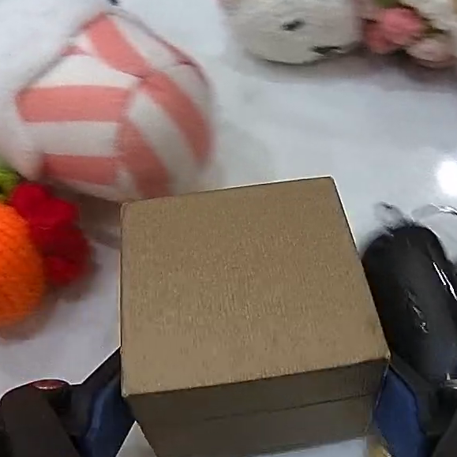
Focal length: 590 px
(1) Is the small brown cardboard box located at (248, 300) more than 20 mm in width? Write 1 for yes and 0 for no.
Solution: 1
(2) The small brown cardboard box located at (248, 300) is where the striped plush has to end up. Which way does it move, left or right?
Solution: right
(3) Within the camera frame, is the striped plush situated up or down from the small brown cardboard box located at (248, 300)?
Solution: up
